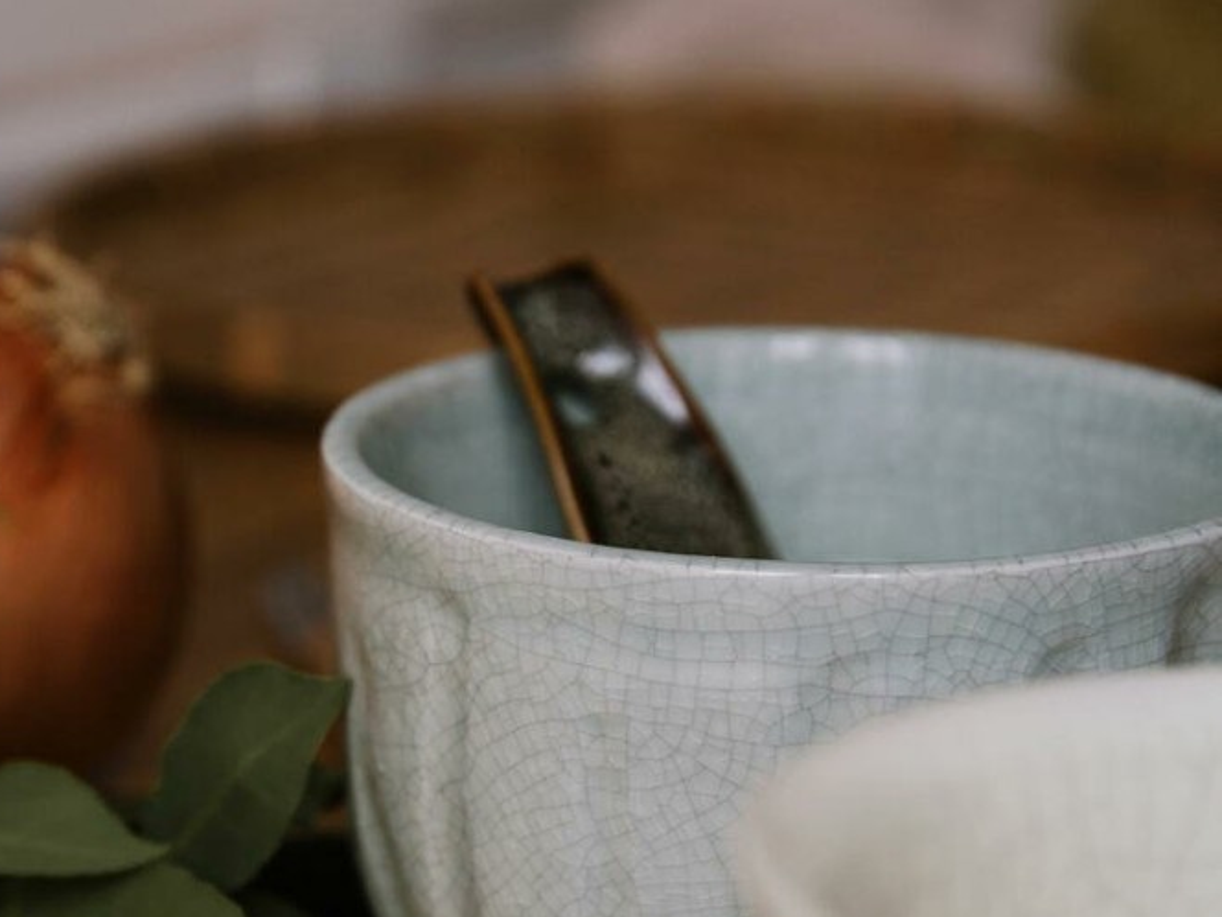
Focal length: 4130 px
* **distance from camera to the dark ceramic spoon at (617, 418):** 50.6 cm.
